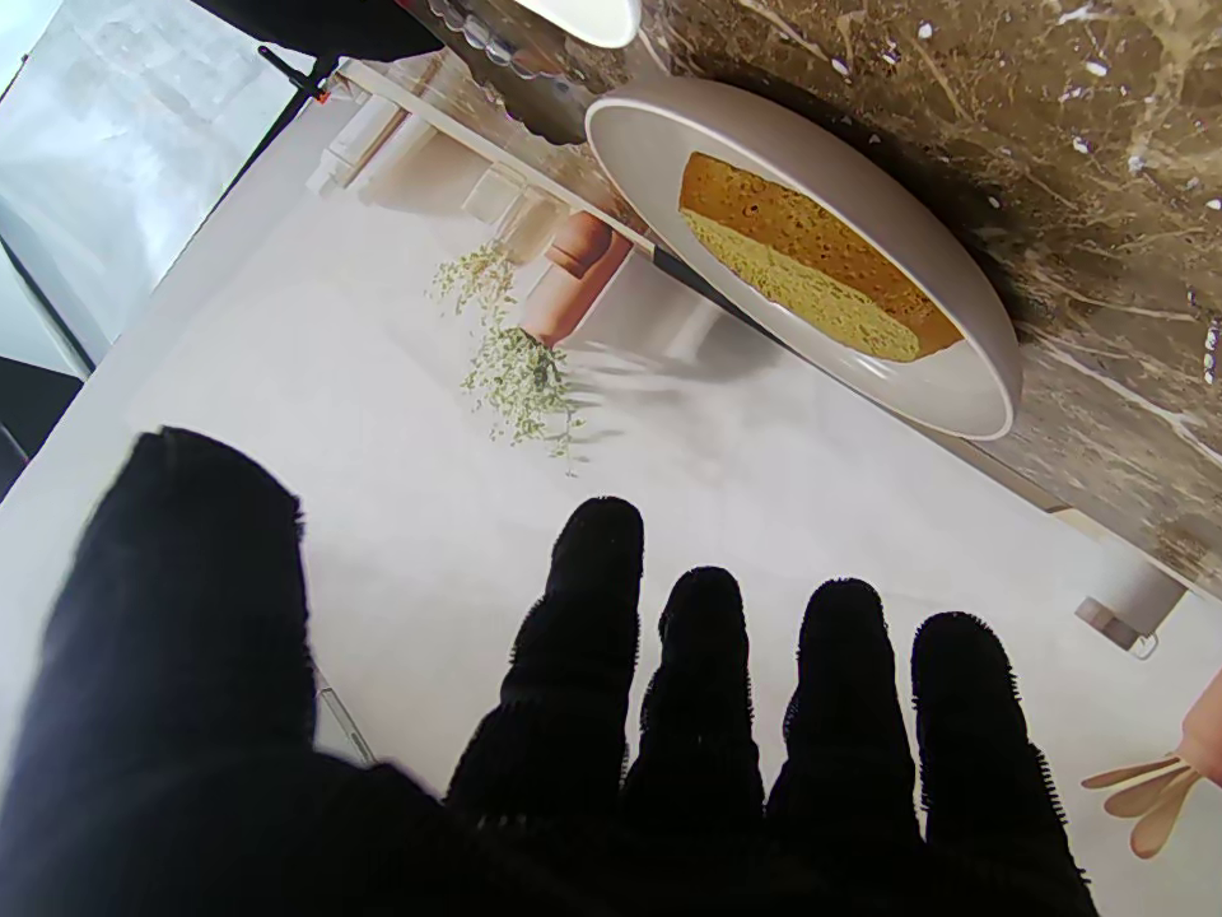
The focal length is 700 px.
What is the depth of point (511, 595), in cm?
79.5
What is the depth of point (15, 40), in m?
1.733
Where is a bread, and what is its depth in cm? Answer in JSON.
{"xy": [764, 227], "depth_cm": 33.9}
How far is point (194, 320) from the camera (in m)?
1.110
